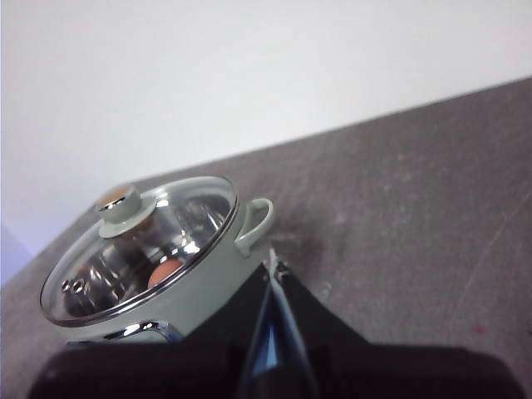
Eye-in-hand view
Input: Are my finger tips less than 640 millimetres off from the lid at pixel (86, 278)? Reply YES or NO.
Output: YES
